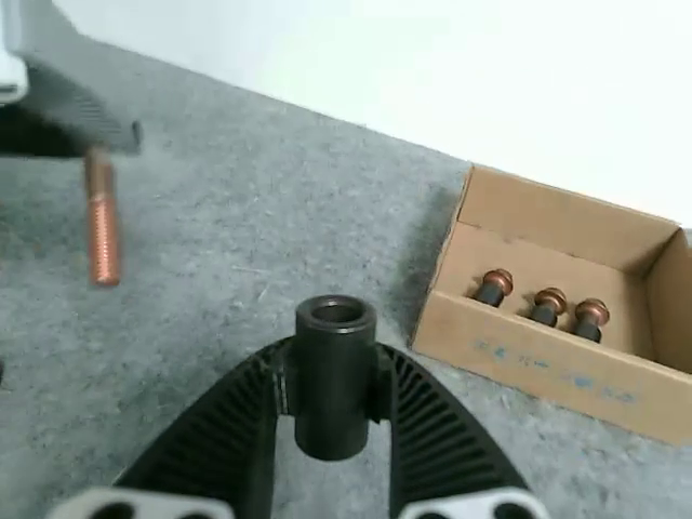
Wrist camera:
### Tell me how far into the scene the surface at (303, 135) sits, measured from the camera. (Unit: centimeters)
Depth: 47.1 centimeters.

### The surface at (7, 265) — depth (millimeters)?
Around 300 millimeters.

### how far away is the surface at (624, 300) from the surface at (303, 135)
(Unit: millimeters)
309 millimeters

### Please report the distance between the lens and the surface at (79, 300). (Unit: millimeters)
Maybe 288 millimeters.

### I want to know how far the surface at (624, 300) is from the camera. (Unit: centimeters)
It's roughly 34.9 centimeters from the lens.

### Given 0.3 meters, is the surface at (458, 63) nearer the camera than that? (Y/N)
N

